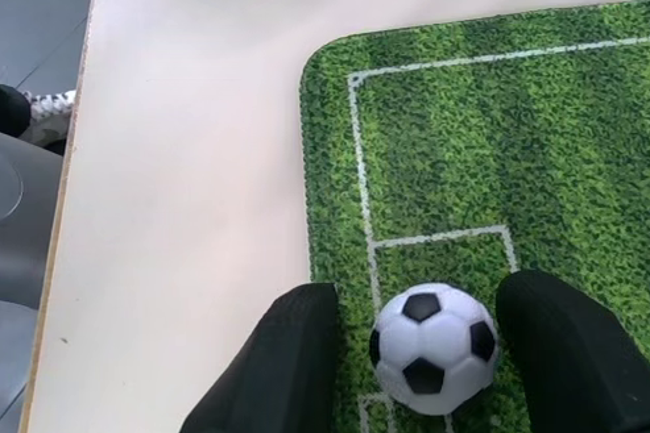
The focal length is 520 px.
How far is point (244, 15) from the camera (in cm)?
14.4
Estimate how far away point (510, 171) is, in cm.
11.7
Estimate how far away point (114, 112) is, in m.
0.132
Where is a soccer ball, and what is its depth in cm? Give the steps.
Pixel: (433, 337)
Edges: (380, 385), (485, 310)
Size in the image = sqrt((485 - 380)^2 + (385 - 310)^2) = 129 px
Physical size: about 2.1 cm
Distance = focal length * physical size / size in the image = 520 * 2.1 / 129 = 8.5 cm
